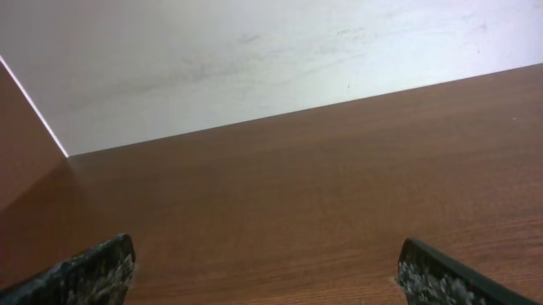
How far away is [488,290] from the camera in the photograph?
61 mm

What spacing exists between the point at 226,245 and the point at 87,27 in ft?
1.693

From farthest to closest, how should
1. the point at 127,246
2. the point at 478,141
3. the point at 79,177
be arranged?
the point at 79,177 > the point at 478,141 > the point at 127,246

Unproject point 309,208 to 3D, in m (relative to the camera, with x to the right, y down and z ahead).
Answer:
(0.047, 0.070, 0.346)

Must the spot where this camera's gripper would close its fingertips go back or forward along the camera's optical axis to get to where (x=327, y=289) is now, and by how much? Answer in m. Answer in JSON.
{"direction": "forward", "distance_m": 0.156}

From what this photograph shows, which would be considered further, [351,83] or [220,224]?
[351,83]

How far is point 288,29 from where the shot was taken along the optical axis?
53.4cm

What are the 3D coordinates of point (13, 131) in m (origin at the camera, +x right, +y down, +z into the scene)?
(-0.544, -0.045, 0.574)

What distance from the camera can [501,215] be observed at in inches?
10.94

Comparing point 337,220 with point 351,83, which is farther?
point 351,83

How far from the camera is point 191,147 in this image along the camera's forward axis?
573 millimetres

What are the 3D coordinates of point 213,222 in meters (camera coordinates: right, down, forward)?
(-0.077, 0.091, 0.361)

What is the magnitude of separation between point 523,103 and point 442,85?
0.150m

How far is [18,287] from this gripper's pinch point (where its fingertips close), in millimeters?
65

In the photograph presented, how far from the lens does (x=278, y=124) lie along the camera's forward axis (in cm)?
58.1

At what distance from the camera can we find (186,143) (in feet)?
1.954

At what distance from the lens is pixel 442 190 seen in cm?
32.4

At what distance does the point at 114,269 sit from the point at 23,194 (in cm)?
66.0

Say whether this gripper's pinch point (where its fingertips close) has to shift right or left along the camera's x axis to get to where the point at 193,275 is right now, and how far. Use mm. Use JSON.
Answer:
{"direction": "left", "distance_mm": 84}

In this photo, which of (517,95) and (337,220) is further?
(517,95)

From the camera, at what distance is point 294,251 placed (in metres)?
0.294

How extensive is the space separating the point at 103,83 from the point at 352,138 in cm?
53.1

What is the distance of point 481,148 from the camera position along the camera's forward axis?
37.3cm

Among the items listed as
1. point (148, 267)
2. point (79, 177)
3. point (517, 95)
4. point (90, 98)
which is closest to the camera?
point (148, 267)

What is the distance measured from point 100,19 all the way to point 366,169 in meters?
0.560

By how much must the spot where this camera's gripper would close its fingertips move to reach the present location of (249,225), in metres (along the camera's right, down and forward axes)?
(-0.028, 0.057, 0.248)

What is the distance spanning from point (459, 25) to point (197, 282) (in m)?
0.632
